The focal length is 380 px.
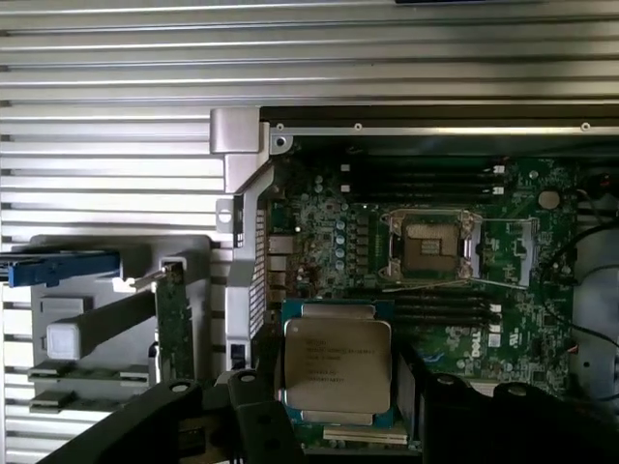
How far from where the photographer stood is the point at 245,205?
267mm

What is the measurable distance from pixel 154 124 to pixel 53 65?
14.3 cm

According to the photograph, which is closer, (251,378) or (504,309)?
(251,378)

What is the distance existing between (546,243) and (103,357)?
1.637 ft

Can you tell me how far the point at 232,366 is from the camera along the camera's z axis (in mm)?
257

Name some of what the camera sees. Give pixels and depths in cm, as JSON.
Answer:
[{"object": "socket", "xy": [432, 243], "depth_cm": 38.8}, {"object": "cpu", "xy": [337, 369], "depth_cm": 14.0}]

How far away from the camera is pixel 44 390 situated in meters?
0.441

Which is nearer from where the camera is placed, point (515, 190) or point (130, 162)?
point (515, 190)

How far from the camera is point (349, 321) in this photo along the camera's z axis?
141 mm

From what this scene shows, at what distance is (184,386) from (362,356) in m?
0.065

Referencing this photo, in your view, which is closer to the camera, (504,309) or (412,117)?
(412,117)

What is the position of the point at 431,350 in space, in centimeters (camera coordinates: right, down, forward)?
(12.8, 11.9, 39.6)

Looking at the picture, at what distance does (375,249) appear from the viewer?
0.396 meters

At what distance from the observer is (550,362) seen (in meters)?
0.386

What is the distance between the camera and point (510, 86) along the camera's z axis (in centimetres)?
40.0

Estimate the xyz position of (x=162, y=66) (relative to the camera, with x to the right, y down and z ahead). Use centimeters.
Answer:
(-16.6, -19.3, 42.9)

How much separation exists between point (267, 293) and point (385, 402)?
9.81 inches

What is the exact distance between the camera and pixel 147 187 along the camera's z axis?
42.8cm
